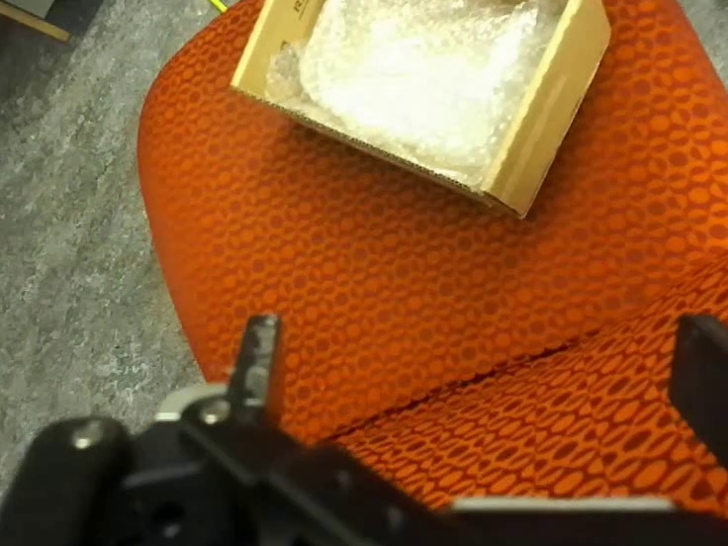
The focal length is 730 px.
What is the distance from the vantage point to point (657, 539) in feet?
0.303

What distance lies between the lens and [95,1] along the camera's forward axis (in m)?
1.331

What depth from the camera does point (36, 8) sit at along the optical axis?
122.2cm

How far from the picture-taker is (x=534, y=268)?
1.801ft

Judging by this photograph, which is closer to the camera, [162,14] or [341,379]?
[341,379]

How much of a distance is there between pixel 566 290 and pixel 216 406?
459 mm

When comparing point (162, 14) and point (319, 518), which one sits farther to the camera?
point (162, 14)

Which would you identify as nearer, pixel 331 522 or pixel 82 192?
pixel 331 522

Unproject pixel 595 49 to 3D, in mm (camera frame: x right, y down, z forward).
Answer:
(156, -151, 491)

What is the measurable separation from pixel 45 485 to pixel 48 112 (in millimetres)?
1422

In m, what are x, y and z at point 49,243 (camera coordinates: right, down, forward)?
(-0.595, -0.056, 1.351)

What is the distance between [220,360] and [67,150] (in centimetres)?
88.9

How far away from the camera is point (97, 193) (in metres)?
1.317

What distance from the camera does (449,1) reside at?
0.552 metres

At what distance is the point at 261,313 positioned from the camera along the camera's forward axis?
60.8cm

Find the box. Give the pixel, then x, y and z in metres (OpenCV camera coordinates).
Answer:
(559,115), at (0.132, -0.107, 0.494)

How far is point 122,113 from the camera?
1303mm

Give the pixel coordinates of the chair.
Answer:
(333,255)

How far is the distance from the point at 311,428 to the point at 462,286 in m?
0.166
